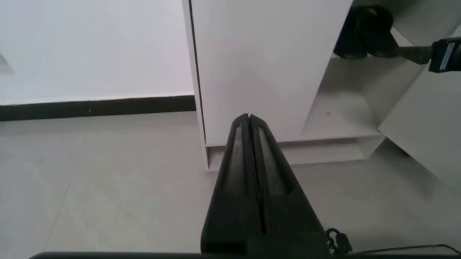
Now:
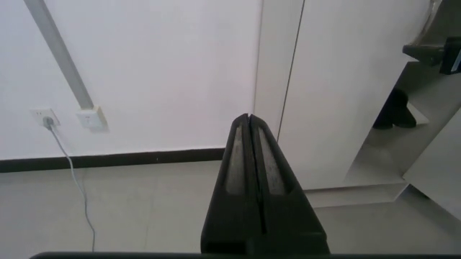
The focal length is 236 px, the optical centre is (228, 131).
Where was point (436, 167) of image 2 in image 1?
[418, 110]
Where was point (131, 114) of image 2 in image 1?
[33, 48]
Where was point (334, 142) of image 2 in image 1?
[276, 71]
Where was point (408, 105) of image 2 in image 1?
[392, 30]
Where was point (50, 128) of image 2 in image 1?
out of view
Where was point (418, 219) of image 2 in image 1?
[395, 179]
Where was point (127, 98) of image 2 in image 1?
[18, 23]
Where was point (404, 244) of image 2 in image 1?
[374, 209]
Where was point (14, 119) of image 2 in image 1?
out of view
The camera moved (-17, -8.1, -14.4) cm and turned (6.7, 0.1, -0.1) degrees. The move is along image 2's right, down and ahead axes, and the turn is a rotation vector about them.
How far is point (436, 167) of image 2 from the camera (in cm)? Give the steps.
In image 1: (418, 110)
Lens distortion: too large to triangulate
Estimated depth ≈ 61.7 cm
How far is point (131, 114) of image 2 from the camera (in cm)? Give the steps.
In image 1: (33, 48)
Lens distortion: small
Without the rotation = (33, 48) rotated by (-6.7, -0.1, 0.1) degrees = (39, 77)
Shift in x = 39 - 131 = -92 px
Pixels from centre = 39 - 228 = -189 px
Depth = (focal length × move right - pixels from centre × move ahead) / shift = (236 × (-17) - (-189) × (-14.4)) / (-92) = (-4012 - 2721.6) / (-92) = -6733.6 / (-92) = 73.2 cm
